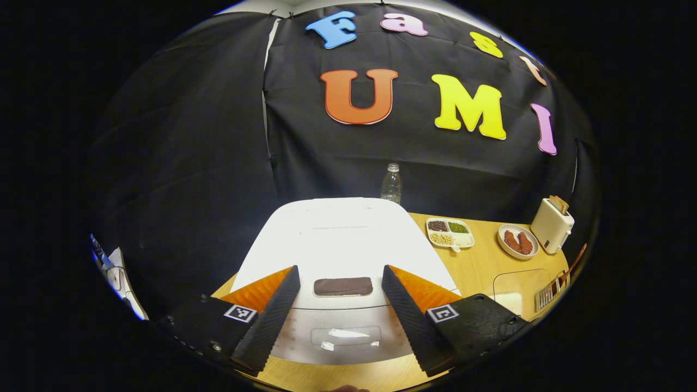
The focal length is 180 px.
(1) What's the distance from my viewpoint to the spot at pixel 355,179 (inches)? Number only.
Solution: 28
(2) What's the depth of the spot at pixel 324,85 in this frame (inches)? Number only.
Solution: 22
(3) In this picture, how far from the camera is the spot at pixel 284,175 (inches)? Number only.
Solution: 30
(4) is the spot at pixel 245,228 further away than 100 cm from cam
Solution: No.
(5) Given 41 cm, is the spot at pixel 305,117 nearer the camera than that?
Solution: No.
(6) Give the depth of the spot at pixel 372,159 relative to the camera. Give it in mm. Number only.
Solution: 654
